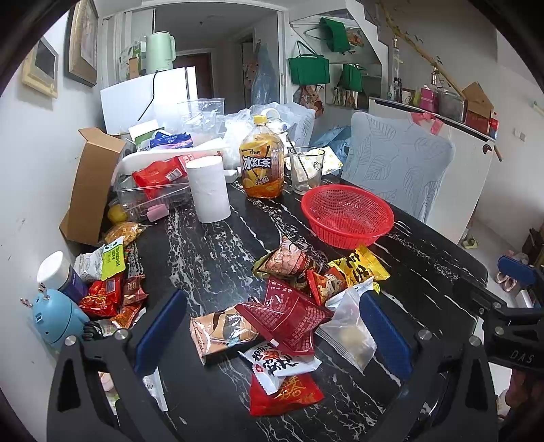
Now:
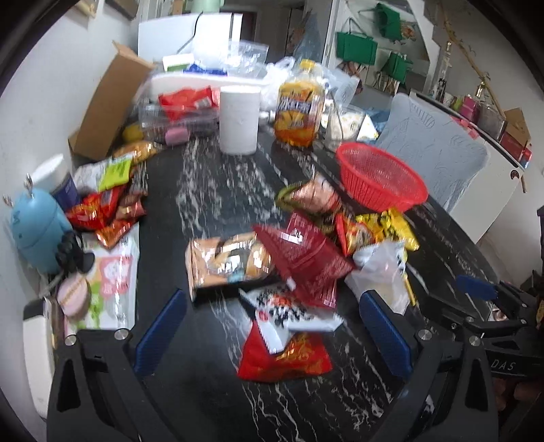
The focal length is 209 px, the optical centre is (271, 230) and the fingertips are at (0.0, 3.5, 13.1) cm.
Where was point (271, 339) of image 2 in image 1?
[267, 385]
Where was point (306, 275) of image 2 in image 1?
[284, 334]
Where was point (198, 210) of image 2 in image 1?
[191, 287]
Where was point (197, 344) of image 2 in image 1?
[215, 397]
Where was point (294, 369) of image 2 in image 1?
[291, 402]
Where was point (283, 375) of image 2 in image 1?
[285, 408]
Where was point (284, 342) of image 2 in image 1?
[277, 386]
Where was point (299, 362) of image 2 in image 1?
[294, 398]
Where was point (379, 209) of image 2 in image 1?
[350, 248]
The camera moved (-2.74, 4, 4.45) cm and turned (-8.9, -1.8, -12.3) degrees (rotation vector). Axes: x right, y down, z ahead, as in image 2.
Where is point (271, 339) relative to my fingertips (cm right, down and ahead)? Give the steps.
In image 1: (267, 385)
Lens distortion: too large to triangulate
Estimated depth ~ 13.6 cm
Right of the camera ~ 0.1 cm
Down from the camera ~ 7.9 cm
Offset = (right, down, depth) - fingertips = (0.1, 7.9, 13.6) - (0.0, 3.5, 13.1) = (0.1, 4.4, 0.5) cm
Is that point where the fingertips would close? no
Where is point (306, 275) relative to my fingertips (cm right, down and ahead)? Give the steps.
In image 1: (284, 334)
Lens distortion: small
Without the rotation = (284, 334) rotated by (8.9, 1.8, 12.3) degrees = (272, 297)
Parallax in x = 272 - 306 = -34 px
Pixels from centre = 272 - 271 = 1 px
Depth = (focal length * move right - pixels from centre * move ahead) / parallax = (209 * (-2.74) - 1 * 4.45) / (-34) = (-572.66 - 4.45) / (-34) = -577.11 / (-34) = 17.0 cm
Right of the camera = (x - centre x) * depth / focal length = (306 - 271) * 17.0 / 209 = 2.8 cm
Down from the camera = (y - centre y) * depth / focal length = (275 - 230) * 17.0 / 209 = 3.7 cm
Offset = (right, down, depth) - fingertips = (2.8, 3.7, 17.0) - (0.0, 3.5, 13.1) = (2.8, 0.2, 3.9) cm
Is that point where the fingertips would close? no
